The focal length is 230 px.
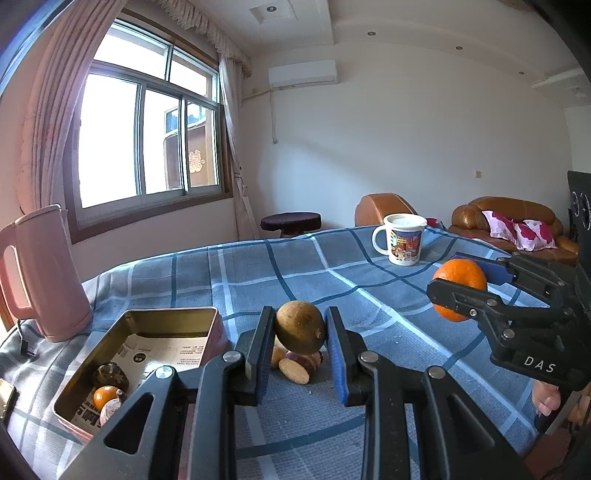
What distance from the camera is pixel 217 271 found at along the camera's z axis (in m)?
0.428

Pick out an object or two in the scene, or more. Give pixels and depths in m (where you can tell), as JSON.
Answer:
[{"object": "brown kiwi-like fruit", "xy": [300, 327], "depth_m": 0.103}, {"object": "open tin box", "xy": [129, 373], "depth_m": 0.186}, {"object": "small orange fruit", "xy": [105, 396]}, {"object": "blue plaid tablecloth", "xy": [369, 314], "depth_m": 0.299}]

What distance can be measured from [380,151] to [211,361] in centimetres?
263.1

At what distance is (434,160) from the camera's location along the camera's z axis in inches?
82.64

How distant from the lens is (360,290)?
0.356 meters

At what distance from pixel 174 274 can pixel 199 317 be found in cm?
19.2

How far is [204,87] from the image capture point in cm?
186.1

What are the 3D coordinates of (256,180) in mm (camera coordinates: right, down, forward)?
(-504, -896, 2626)

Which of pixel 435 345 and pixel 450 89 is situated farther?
pixel 450 89

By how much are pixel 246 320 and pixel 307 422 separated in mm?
176

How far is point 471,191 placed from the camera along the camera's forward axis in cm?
208.7

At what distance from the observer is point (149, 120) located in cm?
120.0

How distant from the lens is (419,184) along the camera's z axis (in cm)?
223.8

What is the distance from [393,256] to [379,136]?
2.256 meters

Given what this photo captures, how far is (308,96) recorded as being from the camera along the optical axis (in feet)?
7.110

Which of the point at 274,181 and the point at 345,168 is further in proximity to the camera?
the point at 274,181

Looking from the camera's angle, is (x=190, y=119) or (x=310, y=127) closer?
(x=190, y=119)

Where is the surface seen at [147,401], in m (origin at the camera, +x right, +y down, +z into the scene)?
(-0.048, 0.047, 0.050)
